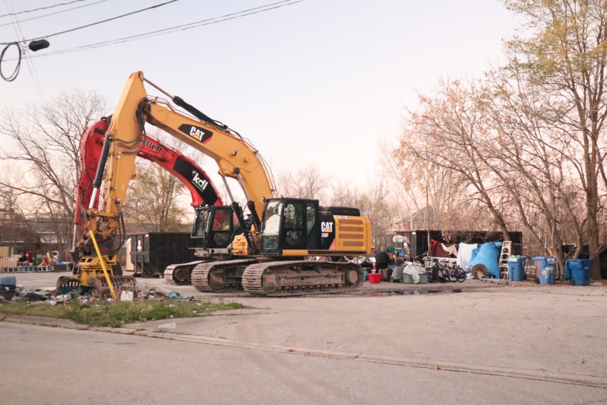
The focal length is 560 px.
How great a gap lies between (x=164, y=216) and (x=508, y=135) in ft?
111

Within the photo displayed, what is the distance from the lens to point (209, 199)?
68.6 ft

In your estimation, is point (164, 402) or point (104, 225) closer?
point (164, 402)

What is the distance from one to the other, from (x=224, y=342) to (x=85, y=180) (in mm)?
8128

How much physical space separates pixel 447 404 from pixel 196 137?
13269 millimetres

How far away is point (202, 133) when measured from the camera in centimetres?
1727

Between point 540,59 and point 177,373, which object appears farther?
point 540,59

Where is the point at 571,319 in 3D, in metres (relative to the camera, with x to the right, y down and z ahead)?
(5.16, 2.25, 10.77)

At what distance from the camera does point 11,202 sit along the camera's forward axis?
50344 millimetres

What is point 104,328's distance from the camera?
10594 mm

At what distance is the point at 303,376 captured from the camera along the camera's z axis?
6504mm

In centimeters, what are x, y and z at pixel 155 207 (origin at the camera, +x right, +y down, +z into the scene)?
(-1321, 48, 4978)

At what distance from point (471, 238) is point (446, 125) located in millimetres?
7886

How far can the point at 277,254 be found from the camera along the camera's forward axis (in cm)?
1744

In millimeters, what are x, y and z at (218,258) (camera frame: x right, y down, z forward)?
(-3110, 2046, 20438)

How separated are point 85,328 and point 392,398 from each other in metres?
7.32

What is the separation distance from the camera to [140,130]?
15.5 metres

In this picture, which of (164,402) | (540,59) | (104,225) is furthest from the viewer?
(540,59)

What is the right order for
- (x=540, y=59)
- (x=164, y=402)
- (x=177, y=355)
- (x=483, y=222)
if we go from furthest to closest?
(x=483, y=222) > (x=540, y=59) > (x=177, y=355) > (x=164, y=402)

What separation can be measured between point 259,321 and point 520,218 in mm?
18091

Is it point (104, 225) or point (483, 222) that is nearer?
point (104, 225)

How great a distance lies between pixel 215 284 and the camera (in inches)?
723

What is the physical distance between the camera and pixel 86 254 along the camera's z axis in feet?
47.6
